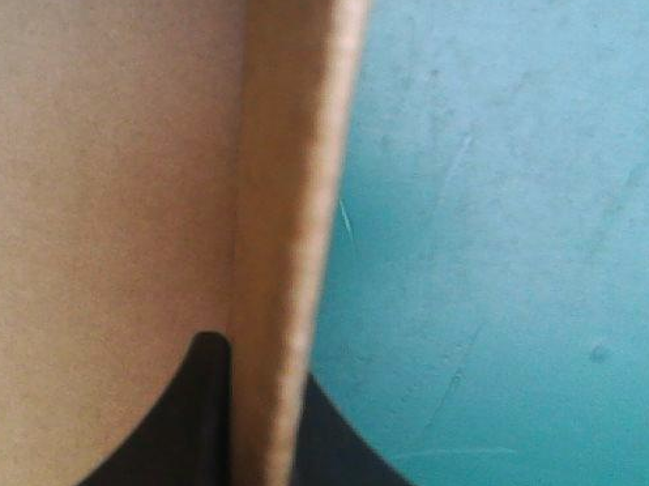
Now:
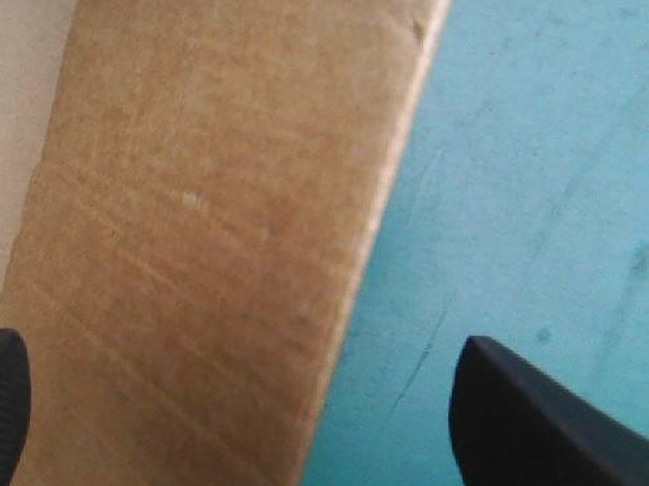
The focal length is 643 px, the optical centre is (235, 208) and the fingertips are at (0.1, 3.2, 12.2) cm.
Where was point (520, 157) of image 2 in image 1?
[571, 141]
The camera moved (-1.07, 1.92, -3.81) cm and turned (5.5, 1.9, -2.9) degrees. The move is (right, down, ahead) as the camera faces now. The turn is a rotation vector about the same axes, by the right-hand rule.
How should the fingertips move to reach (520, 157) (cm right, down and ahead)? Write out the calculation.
Match in image 1: (571, 141)
Lens distortion: small
Corrected for the turn = (571, 141) rotated by (-5.5, -1.9, 2.9) degrees = (544, 220)
Disparity in y = 220 - 157 = 63 px
Pixels from centre = 220 - 208 = 12 px
Depth = (focal length × move down - pixels from centre × move ahead) / disparity = (643 × 1.92 - 12 × (-3.81)) / 63 = (1234.56 - (-45.72)) / 63 = 1280.28 / 63 = 20.3 cm
Right of the camera = (x - centre x) × depth / focal length = (520 - 235) × 20.3 / 643 = 9.0 cm
Down from the camera = (y - centre y) × depth / focal length = (157 - 208) × 20.3 / 643 = -1.6 cm
Offset = (right, down, depth) - fingertips = (9.0, -1.6, 20.3) - (0.1, 3.2, 12.2) = (8.9, -4.8, 8.1) cm
Between the fingers? no
